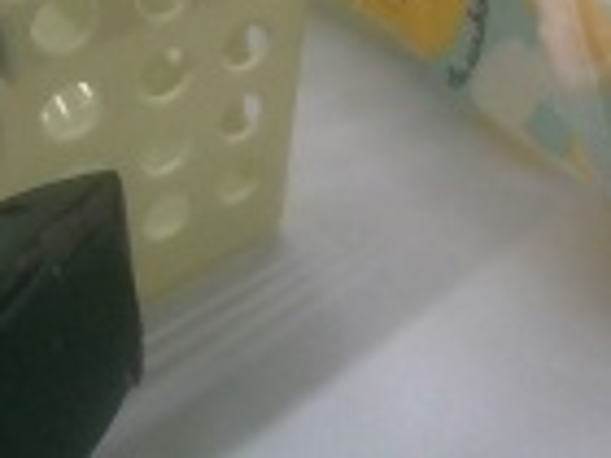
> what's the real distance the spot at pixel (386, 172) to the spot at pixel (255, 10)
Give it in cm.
Around 7.5 cm.
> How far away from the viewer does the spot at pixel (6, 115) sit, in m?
It's roughly 0.130 m from the lens.
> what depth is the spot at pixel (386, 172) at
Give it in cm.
21.8 cm from the camera.
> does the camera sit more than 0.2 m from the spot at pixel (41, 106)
no
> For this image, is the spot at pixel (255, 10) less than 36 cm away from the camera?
yes
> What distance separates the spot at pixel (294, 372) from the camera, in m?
The spot at pixel (294, 372) sits about 0.179 m away.
